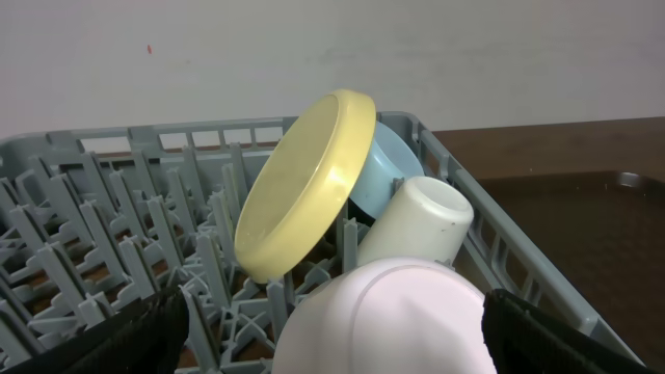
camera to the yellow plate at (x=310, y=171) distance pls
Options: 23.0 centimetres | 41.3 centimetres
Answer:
23.0 centimetres
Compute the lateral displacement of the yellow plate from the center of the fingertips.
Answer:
1.6 centimetres left
